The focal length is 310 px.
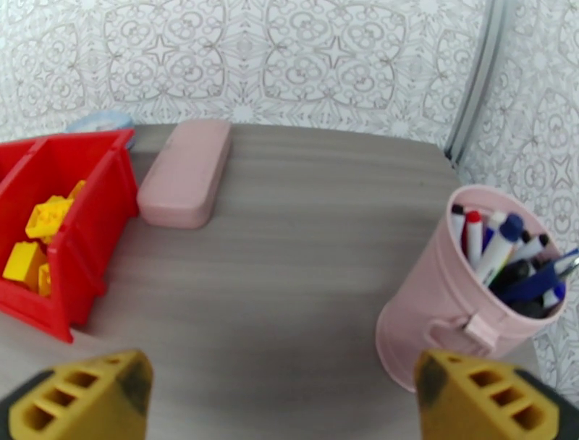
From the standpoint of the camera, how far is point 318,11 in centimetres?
32.1

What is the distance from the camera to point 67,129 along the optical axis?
0.30 metres

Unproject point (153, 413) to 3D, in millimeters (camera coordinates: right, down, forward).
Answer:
(-86, 123, 149)

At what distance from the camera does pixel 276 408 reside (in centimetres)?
16.3

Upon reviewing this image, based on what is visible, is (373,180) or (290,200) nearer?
(290,200)

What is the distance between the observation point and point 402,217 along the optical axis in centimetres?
29.7

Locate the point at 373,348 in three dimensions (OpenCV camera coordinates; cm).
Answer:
(6.1, 9.0, 19.6)

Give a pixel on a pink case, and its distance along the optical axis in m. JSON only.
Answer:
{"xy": [184, 174], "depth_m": 0.271}

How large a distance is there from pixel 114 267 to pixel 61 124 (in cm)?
38.4

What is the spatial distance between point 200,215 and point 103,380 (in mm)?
198

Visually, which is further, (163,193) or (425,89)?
(425,89)

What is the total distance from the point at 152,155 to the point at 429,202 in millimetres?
335

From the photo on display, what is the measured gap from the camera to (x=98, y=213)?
196 mm

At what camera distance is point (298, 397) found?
0.17 metres

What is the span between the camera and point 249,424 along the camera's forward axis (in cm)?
15.3

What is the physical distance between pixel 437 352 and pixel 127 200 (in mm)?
266

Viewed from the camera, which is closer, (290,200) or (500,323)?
(500,323)

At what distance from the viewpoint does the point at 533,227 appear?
14.1cm
